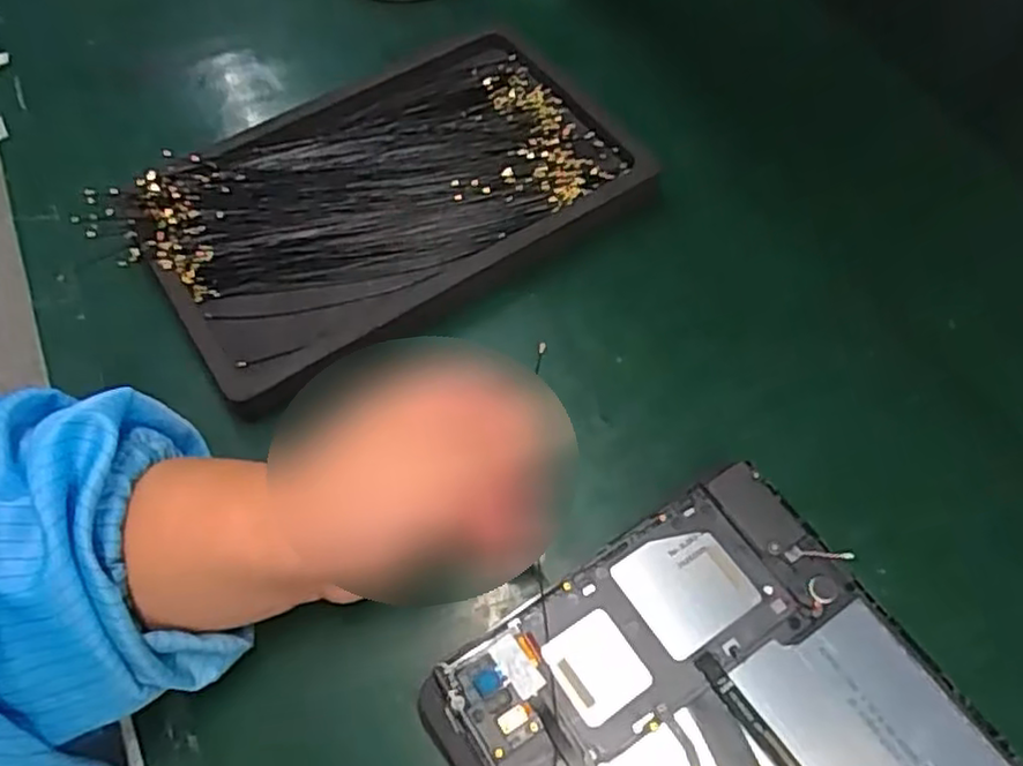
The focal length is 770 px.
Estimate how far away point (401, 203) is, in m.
0.396
